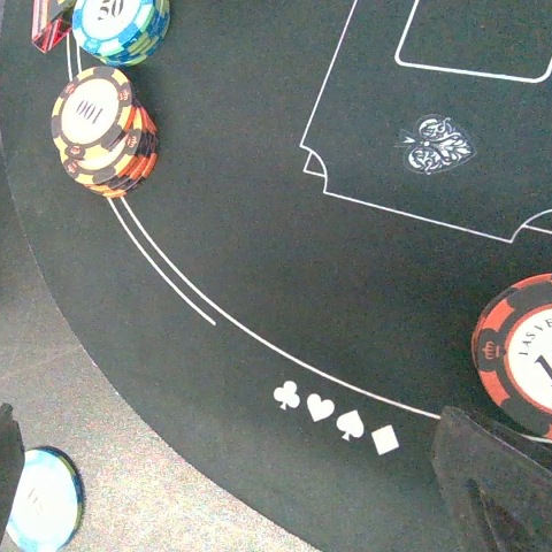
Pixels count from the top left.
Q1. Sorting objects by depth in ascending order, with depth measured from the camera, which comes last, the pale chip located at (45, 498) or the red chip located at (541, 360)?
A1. the pale chip

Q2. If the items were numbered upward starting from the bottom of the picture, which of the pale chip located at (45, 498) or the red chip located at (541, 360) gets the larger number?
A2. the red chip

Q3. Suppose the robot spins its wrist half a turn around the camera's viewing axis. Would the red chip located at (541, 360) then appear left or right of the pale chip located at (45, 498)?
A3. left

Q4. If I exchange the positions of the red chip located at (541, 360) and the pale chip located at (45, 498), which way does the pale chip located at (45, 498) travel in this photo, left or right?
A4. right

